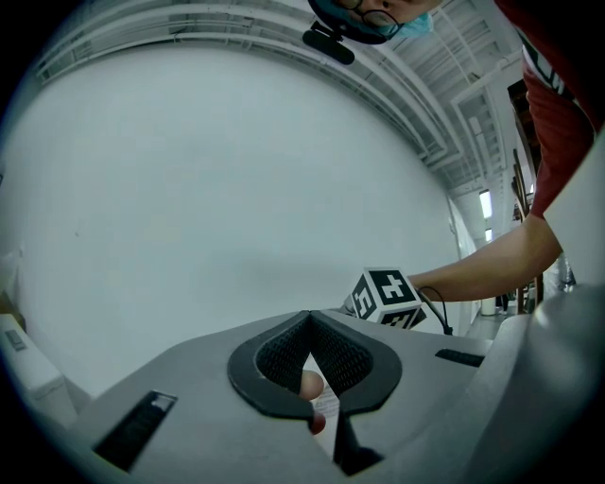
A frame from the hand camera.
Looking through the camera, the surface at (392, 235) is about 60.3 centimeters away.
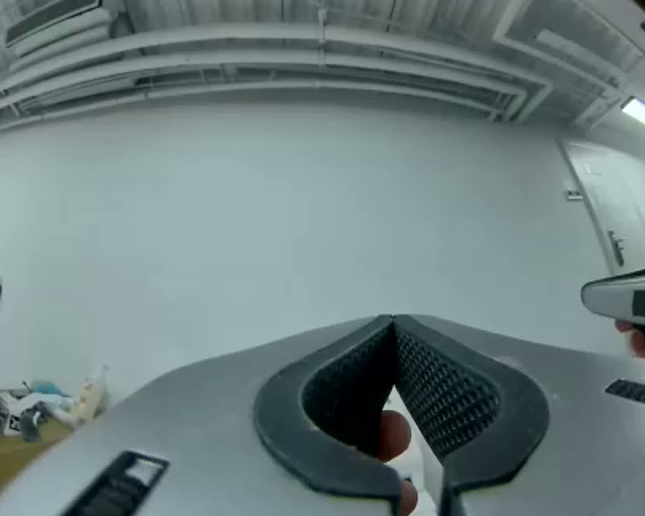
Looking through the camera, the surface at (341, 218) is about 121.2 centimeters away.
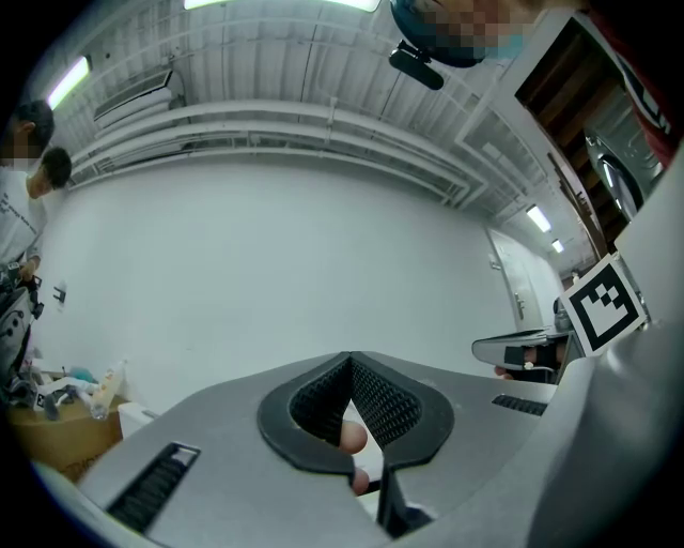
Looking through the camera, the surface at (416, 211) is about 134.6 centimeters away.
